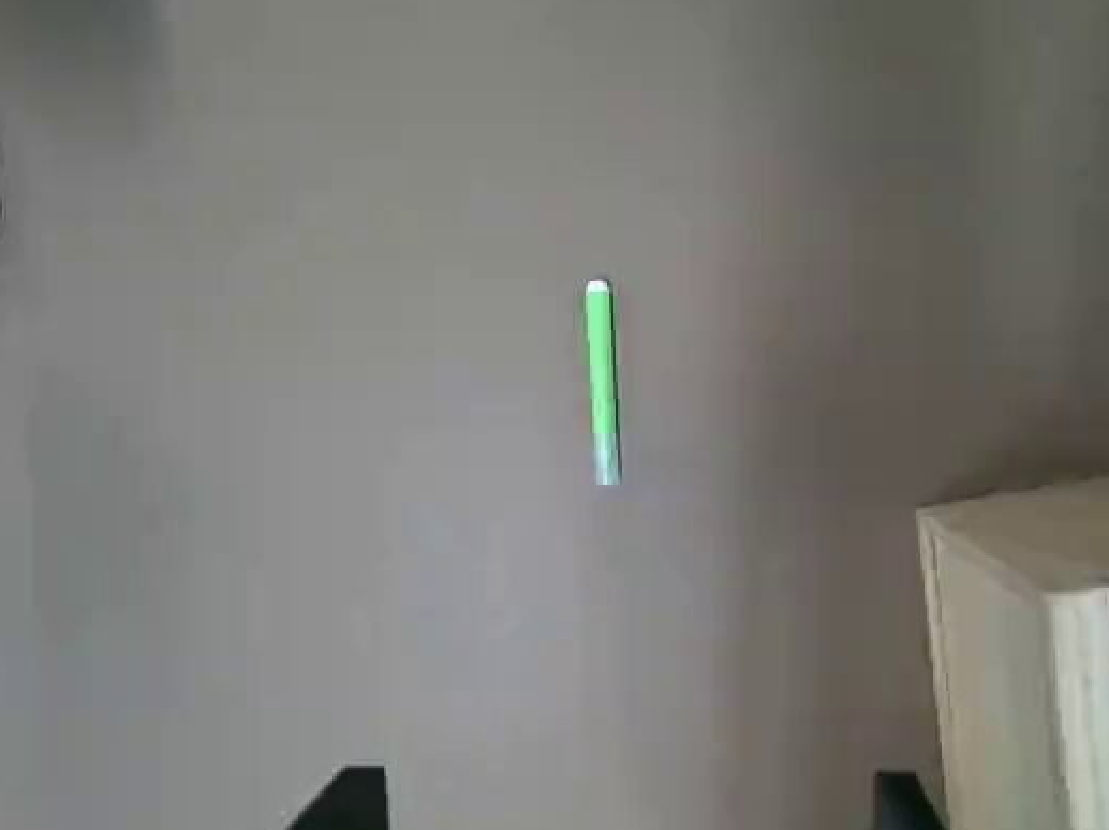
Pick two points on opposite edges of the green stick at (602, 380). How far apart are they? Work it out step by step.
Physical size ≈ 13.6 cm
Edge pixels: (597, 279), (608, 485)
Apparent size = √((608 − 597)² + (485 − 279)²) = 206 px
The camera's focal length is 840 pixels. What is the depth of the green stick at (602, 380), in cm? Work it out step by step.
Depth = focal length × physical size ÷ apparent size = 840 × 13.6 ÷ 206 = 55.5 cm
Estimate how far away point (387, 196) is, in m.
0.53
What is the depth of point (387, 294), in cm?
54.4
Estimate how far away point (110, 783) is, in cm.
60.4
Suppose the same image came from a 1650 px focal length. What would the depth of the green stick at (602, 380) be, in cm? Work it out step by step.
Depth = focal length × physical size ÷ apparent size = 1650 × 13.6 ÷ 206 = 108.9 cm
